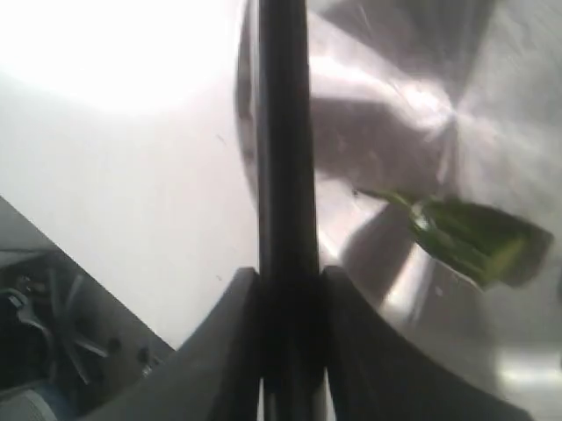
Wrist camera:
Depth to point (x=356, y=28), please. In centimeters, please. 22.4 cm
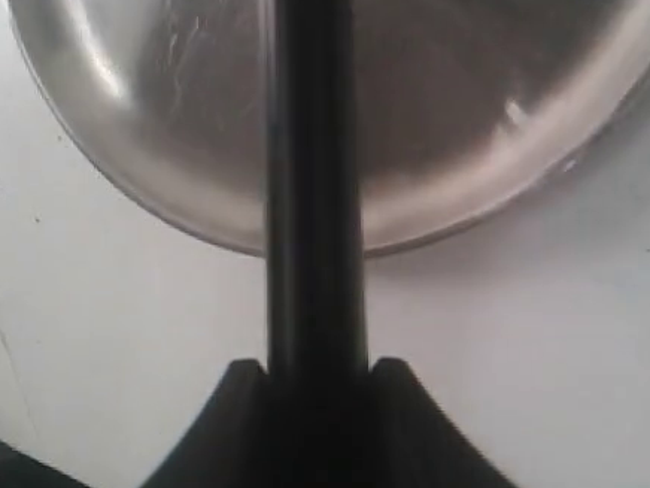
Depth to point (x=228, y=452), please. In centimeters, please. 8.9 cm
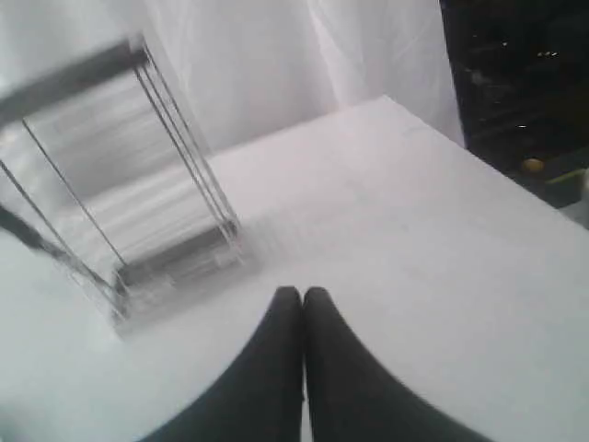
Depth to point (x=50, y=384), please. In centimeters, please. 42.2 cm
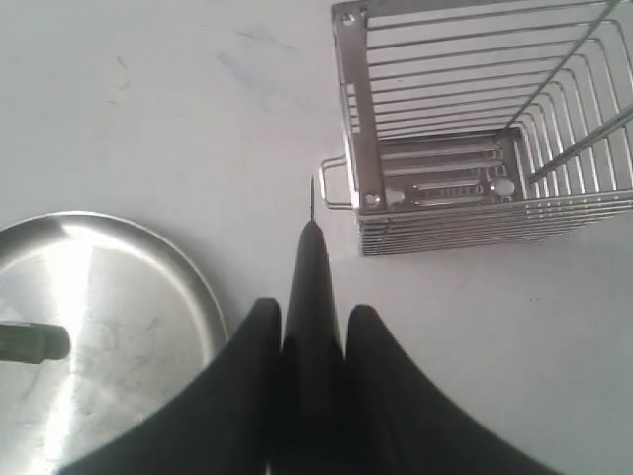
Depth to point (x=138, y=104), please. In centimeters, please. 45.1 cm
